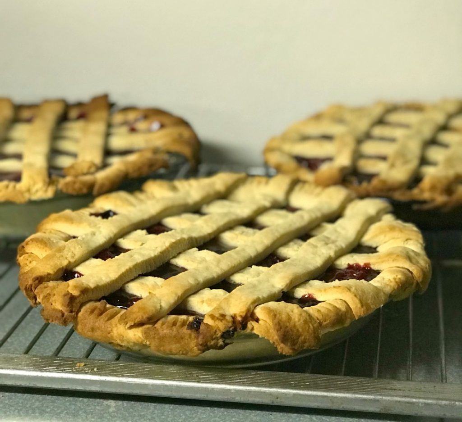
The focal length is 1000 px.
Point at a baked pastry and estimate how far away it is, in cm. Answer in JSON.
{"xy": [219, 264], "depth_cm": 59.8}
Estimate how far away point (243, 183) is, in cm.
73.5
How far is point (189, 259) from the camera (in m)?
0.612
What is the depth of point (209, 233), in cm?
64.5
